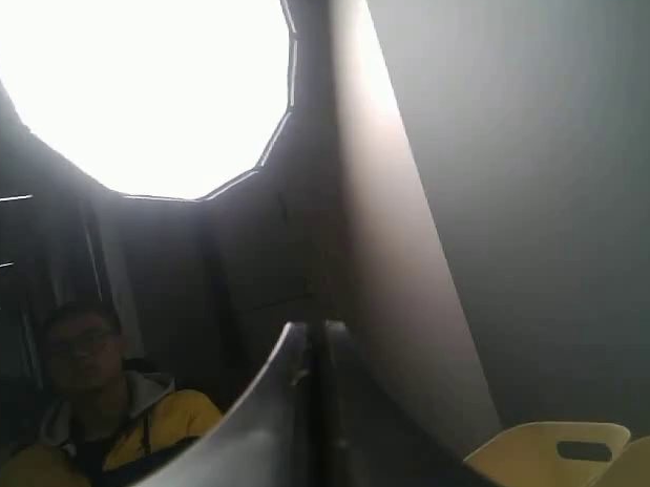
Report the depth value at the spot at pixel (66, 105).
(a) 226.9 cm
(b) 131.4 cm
(b) 131.4 cm
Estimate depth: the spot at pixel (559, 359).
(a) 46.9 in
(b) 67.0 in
(a) 46.9 in
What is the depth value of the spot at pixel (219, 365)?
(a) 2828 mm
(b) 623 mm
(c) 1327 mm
(a) 2828 mm
